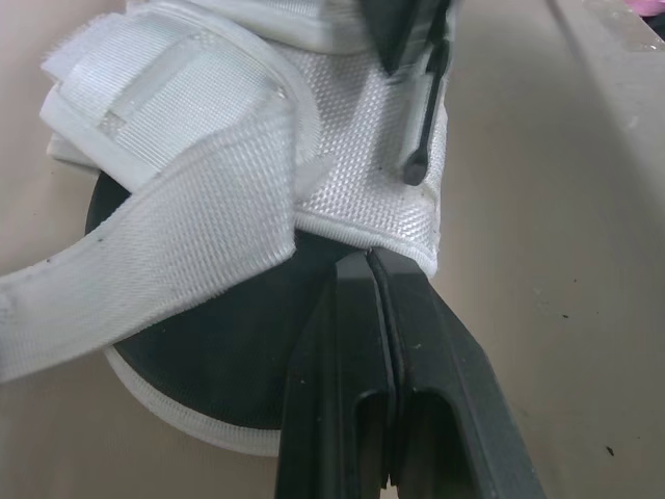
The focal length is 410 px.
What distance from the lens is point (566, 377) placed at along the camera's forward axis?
0.347 ft

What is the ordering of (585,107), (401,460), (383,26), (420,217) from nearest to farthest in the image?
(401,460)
(383,26)
(420,217)
(585,107)

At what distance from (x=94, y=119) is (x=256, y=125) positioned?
2.10 inches

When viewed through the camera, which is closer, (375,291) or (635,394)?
(375,291)

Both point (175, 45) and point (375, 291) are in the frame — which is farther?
point (175, 45)

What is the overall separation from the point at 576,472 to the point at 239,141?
10.2 cm

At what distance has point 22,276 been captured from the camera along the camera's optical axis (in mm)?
86

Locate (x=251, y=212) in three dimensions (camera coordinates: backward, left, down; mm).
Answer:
(-69, 14, -6)

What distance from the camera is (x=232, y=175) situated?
6.8 centimetres

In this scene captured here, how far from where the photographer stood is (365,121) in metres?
0.101

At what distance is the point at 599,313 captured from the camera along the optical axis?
11.7 cm

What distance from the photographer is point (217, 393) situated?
8.5cm

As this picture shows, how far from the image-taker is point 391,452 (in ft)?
0.197

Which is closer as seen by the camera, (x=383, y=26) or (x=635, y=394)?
(x=383, y=26)

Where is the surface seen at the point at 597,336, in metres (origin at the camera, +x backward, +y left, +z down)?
(-0.113, -0.074, 0.024)

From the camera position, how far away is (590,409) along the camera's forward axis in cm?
10.1

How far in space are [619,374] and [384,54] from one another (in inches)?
3.96

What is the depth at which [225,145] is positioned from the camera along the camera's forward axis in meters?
0.067

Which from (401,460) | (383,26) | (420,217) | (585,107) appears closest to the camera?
(401,460)

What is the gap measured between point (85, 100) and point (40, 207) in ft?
0.196

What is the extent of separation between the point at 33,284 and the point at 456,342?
86 mm

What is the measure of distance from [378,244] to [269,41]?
0.061 m

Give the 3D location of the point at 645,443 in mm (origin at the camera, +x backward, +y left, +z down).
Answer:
(-96, -74, 46)
